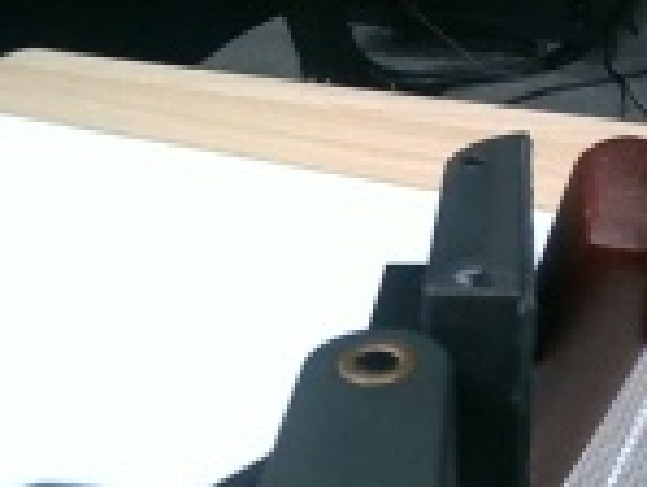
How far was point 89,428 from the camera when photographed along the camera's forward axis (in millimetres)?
365

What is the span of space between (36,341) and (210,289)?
0.072m

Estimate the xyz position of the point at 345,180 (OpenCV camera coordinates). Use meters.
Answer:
(0.011, -0.029, 0.433)

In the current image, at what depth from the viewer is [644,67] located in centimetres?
165.8

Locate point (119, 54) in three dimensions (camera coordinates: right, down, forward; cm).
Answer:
(-30.7, -29.6, 151.9)

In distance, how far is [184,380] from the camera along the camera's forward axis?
36.6 centimetres

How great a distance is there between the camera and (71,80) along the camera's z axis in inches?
25.53

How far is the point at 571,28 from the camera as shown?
1.602m

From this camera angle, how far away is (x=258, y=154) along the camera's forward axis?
0.506m

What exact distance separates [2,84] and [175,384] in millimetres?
384

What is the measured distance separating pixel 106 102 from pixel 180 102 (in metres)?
0.056

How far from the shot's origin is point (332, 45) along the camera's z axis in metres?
1.688

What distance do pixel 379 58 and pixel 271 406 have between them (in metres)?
1.495

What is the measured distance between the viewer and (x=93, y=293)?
16.80 inches

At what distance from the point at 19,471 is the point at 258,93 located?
0.266 meters

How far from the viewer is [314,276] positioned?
1.271 feet

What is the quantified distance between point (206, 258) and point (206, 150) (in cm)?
9.0

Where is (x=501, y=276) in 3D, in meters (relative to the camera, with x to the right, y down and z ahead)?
(0.014, 0.003, 0.075)
